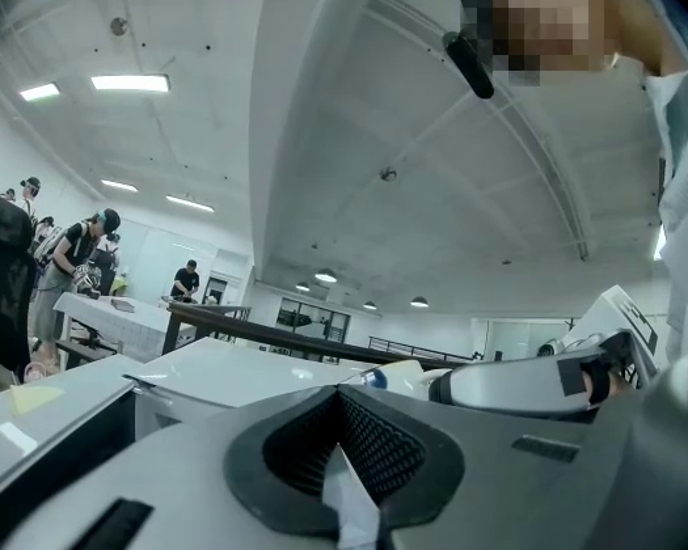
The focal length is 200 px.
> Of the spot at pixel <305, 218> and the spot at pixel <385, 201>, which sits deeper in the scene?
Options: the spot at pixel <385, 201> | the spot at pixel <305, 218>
the spot at pixel <305, 218>
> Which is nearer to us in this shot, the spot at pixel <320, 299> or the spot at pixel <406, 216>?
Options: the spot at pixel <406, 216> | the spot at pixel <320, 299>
the spot at pixel <406, 216>
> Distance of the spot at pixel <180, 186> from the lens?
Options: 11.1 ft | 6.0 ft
11.1 ft
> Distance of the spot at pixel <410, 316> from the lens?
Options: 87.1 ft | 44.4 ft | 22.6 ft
22.6 ft
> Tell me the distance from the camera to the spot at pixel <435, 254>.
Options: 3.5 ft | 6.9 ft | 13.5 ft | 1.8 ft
13.5 ft
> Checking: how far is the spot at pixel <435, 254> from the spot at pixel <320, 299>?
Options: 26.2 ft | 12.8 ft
12.8 ft
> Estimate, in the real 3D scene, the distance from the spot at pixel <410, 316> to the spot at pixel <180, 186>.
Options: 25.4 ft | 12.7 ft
25.4 ft
